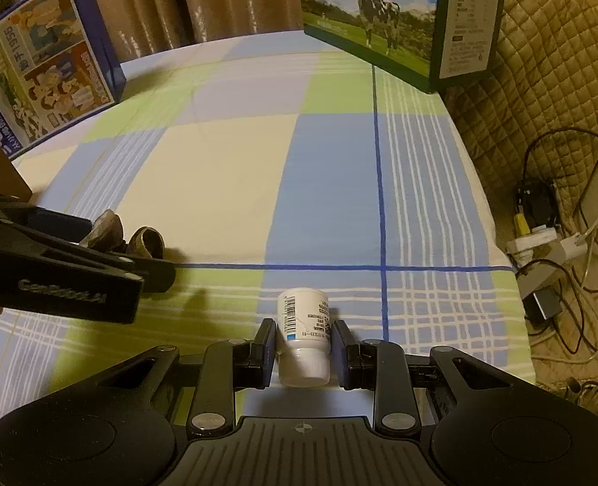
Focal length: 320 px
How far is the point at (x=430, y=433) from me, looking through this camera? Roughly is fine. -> 5 cm
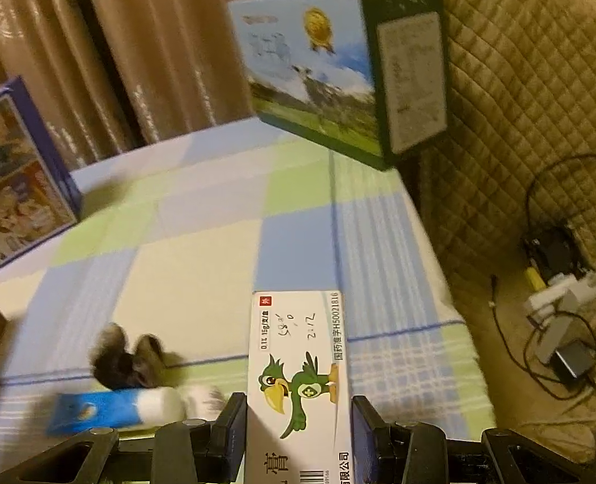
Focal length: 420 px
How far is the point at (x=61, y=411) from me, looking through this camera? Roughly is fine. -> 31 cm
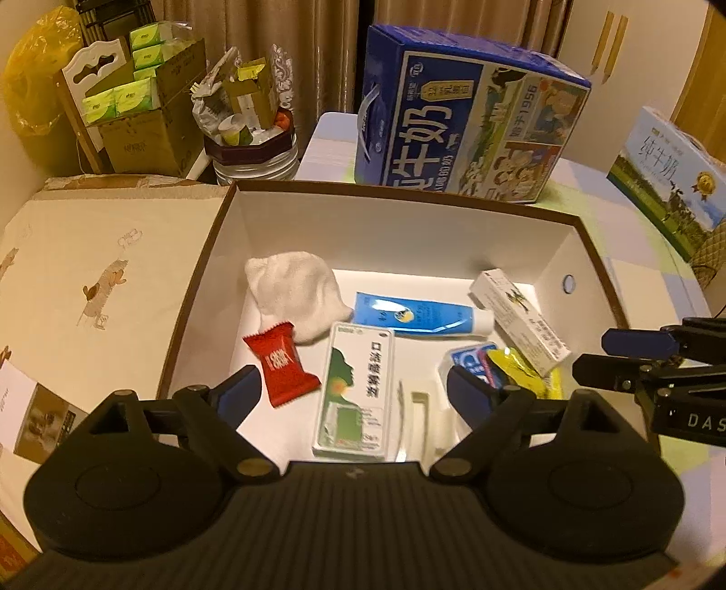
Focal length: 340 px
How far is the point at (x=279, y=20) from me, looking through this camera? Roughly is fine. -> 110 cm
